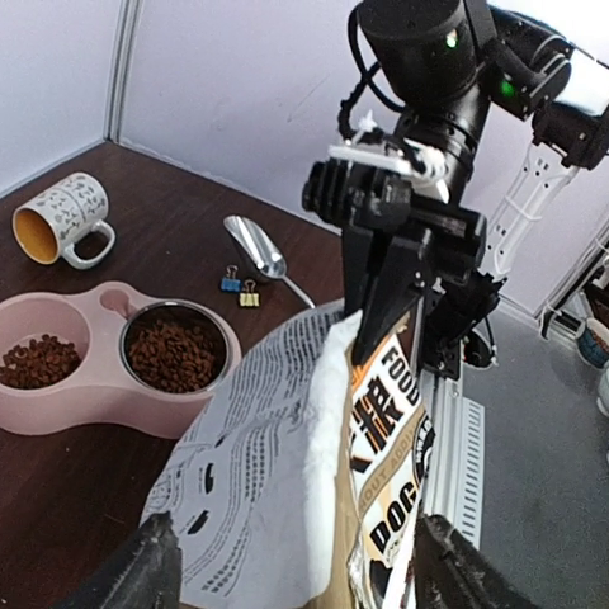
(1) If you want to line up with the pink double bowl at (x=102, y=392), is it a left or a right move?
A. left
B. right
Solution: A. left
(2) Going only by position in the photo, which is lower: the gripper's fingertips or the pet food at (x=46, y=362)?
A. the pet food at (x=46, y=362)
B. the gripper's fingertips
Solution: B. the gripper's fingertips
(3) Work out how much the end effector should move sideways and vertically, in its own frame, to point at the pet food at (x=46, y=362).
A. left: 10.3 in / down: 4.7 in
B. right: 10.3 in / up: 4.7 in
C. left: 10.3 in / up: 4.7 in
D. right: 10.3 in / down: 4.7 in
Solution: A. left: 10.3 in / down: 4.7 in
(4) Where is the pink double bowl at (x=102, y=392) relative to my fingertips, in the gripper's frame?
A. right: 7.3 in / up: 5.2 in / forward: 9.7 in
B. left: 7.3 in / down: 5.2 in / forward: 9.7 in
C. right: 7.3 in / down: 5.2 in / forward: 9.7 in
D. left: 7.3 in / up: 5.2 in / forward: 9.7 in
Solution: B. left: 7.3 in / down: 5.2 in / forward: 9.7 in
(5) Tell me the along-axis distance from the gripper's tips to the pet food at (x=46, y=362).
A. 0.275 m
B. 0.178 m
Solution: A. 0.275 m
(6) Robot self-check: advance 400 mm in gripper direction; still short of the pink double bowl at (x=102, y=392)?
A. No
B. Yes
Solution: A. No
